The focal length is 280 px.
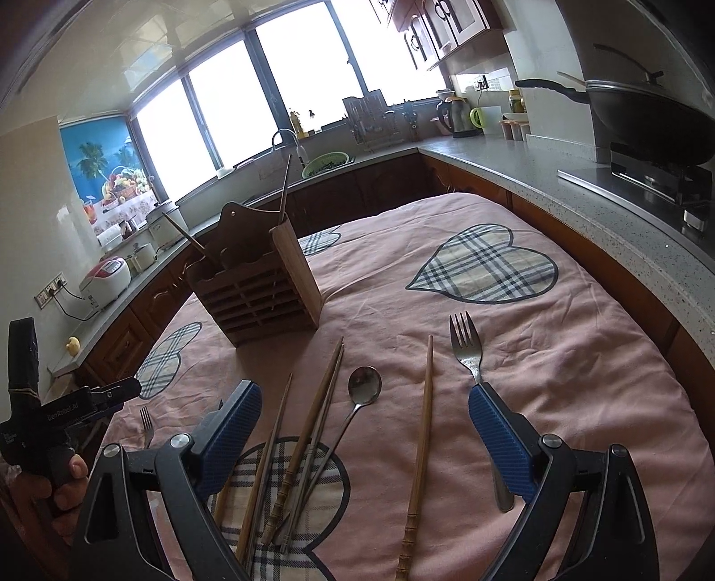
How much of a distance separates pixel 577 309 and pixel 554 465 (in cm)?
24.5

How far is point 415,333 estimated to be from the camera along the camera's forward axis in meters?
0.290

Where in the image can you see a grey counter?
(513,155)

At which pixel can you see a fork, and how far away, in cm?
(464,344), 25.4 cm

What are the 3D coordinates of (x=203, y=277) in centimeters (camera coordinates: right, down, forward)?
(-22.3, -4.0, 33.6)

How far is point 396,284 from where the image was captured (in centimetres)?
38.0

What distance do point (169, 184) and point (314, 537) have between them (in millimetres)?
2798

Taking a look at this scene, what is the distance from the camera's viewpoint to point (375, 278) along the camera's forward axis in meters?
0.403

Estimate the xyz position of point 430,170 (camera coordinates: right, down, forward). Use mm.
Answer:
(327, -659, 1193)

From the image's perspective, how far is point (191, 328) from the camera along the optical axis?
49.0 centimetres

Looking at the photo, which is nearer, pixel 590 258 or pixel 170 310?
pixel 590 258

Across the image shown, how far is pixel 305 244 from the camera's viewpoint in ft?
2.067

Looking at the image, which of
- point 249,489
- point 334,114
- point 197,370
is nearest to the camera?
point 249,489

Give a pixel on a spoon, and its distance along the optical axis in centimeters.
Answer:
(364,385), 24.7 centimeters

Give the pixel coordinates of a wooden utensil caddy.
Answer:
(258, 286)

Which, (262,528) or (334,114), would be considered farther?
(334,114)

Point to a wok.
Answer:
(647,119)

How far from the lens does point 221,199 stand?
6.244ft

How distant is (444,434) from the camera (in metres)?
0.189

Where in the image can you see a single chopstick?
(425, 402)

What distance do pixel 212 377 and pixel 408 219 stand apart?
0.474 metres

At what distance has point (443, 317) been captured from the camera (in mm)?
295

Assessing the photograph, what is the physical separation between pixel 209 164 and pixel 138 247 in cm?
107.9
